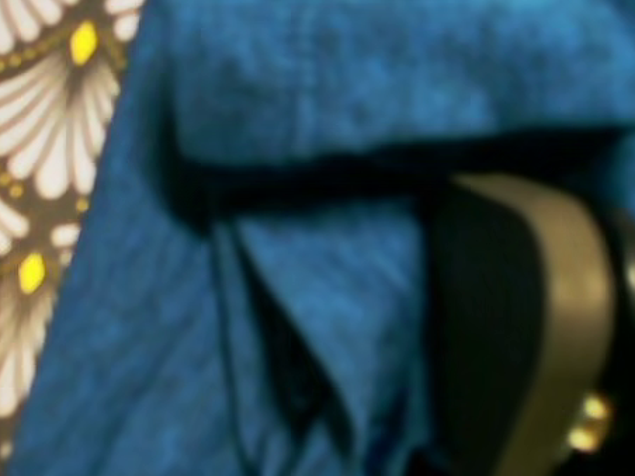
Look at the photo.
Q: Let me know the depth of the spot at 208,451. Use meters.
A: 0.107 meters
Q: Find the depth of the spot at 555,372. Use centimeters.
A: 7.9 centimeters
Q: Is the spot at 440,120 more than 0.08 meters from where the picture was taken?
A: yes
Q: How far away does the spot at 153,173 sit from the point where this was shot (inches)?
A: 4.6 inches
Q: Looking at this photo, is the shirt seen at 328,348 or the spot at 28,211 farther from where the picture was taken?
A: the spot at 28,211
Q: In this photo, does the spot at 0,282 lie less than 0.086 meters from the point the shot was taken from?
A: no
